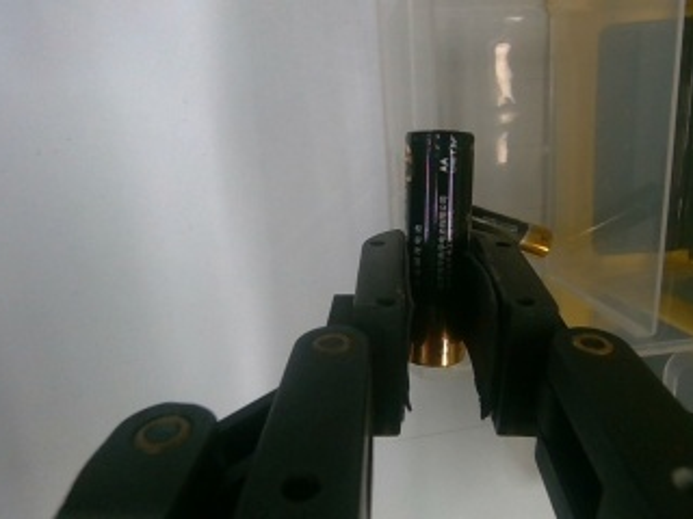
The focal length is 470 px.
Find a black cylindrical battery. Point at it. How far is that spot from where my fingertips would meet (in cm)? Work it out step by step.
Where the fingertips would meet: pixel (434, 286), depth ~ 11.2 cm
Black cylindrical battery: pixel (440, 150), depth ~ 10.0 cm
Ahead = object depth - fingertip depth = 10.0 - 11.2 = -1.2 cm
Right of the fingertips ~ 0.0 cm
Down from the fingertips ~ -3.0 cm
Straight-line distance = sqrt(ahead**2 + right**2 + down**2) = sqrt((-1.2)**2 + 0.0**2 + (-3.0)**2) = 3.2 cm
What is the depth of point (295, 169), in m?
0.212
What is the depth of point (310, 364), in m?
0.066
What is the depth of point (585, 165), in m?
0.212
